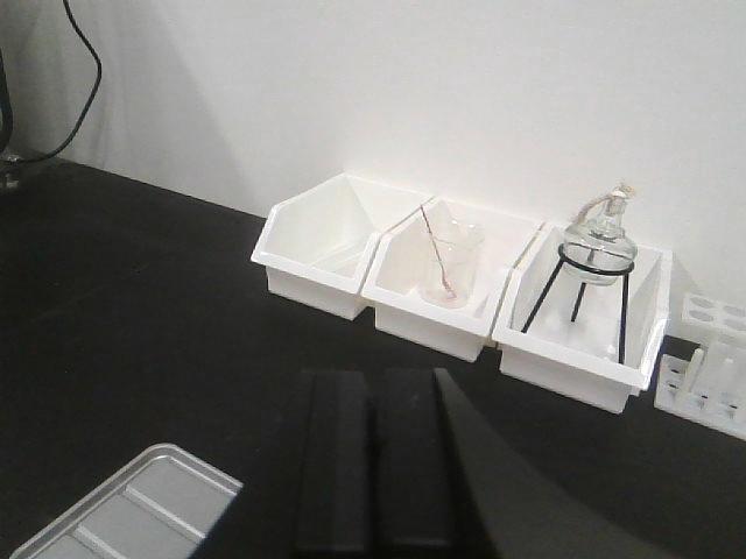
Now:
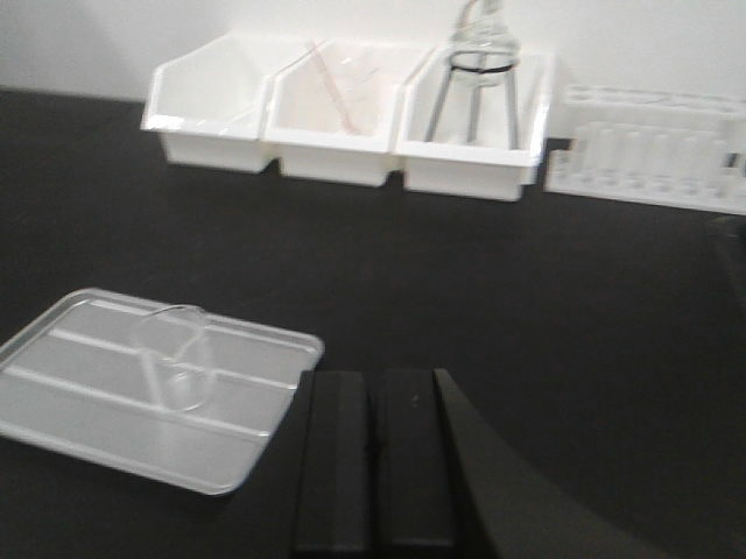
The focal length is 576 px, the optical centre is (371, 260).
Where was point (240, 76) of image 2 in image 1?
[349, 214]
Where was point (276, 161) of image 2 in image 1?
[371, 310]
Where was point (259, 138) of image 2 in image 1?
[359, 293]
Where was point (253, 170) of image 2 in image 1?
[347, 316]
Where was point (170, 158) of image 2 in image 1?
[270, 288]
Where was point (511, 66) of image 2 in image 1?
[625, 271]
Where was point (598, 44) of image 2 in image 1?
[723, 254]
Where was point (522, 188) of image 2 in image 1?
[628, 398]
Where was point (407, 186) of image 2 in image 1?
[501, 369]
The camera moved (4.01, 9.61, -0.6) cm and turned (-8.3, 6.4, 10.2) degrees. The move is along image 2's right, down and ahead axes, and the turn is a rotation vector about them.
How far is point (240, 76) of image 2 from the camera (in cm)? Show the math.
Match in image 1: (349, 214)
Lens distortion: small
Without the rotation = (349, 214) rotated by (8.3, -6.4, -10.2) degrees = (267, 138)
Parallax in y = 138 - 76 = 62 px
Pixels from centre = 138 - 260 = -122 px
Depth = (focal length · move down - pixels from centre · move ahead) / parallax = (576 · 9.61 - (-122) · (-0.6)) / 62 = (5535.36 - 73.2) / 62 = 5462.16 / 62 = 88.1 cm
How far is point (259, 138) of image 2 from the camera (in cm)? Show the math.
Match in image 1: (359, 293)
Lens distortion: small
Without the rotation = (359, 293) rotated by (8.3, -6.4, -10.2) degrees = (293, 217)
Parallax in y = 217 - 138 = 79 px
Pixels from centre = 217 - 260 = -43 px
Depth = (focal length · move down - pixels from centre · move ahead) / parallax = (576 · 9.61 - (-43) · (-0.6)) / 79 = (5535.36 - 25.8) / 79 = 5509.56 / 79 = 69.7 cm
